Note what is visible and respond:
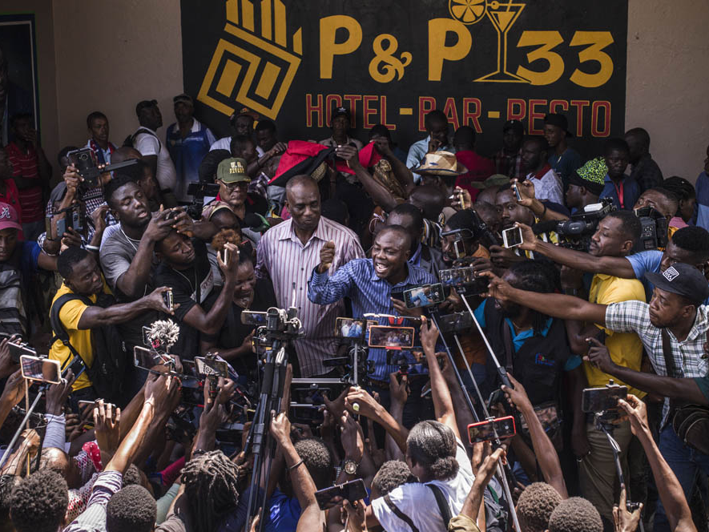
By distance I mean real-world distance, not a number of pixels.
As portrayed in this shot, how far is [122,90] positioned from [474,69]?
4249mm

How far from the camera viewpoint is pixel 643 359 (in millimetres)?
4551

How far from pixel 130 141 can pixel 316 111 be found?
217cm

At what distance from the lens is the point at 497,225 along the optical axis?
5.49 m

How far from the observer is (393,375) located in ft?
13.9

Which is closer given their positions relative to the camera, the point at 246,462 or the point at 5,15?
the point at 246,462

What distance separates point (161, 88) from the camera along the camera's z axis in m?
9.35

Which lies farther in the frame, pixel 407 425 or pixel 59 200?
pixel 59 200

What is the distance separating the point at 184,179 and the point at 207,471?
19.6 ft

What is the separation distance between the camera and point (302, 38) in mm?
9116

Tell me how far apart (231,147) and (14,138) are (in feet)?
7.98

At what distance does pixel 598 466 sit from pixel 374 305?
1617 mm

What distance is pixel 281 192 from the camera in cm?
714

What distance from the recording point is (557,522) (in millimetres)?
2957

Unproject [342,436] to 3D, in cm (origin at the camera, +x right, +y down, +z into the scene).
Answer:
(-6, 86, 389)

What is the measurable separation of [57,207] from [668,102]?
272 inches

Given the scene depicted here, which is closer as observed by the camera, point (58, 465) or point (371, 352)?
point (58, 465)

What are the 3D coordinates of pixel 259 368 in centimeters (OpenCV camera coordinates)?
(-50, 55, 408)

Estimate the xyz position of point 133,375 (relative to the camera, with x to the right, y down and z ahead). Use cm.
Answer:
(-139, 69, 486)

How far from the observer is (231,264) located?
4428 millimetres

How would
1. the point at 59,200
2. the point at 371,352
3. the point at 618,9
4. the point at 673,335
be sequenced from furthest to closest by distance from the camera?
the point at 618,9 → the point at 59,200 → the point at 371,352 → the point at 673,335

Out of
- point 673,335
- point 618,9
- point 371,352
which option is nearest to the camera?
point 673,335

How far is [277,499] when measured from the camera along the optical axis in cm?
369
